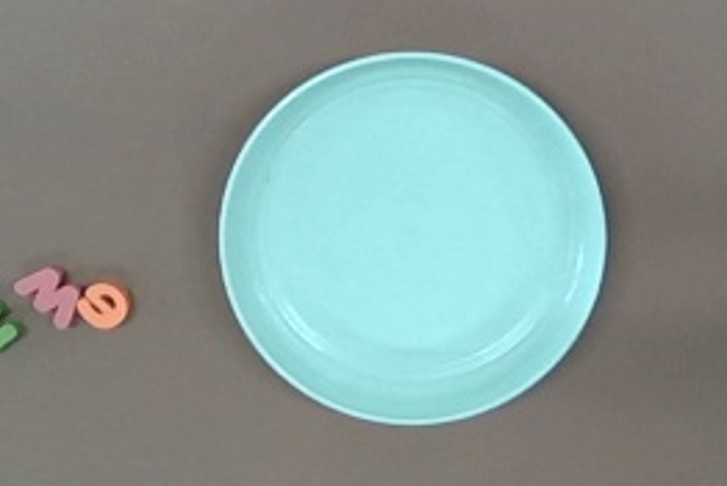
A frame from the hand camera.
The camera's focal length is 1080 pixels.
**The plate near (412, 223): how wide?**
~19.8 centimetres

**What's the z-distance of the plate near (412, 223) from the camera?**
~56.9 centimetres

